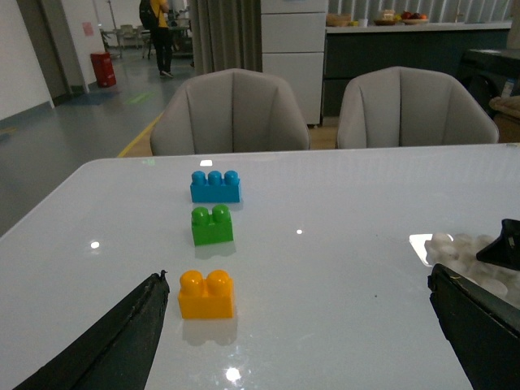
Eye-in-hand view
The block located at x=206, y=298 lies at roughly 37 cm from the camera.
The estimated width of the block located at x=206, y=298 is 6 cm.
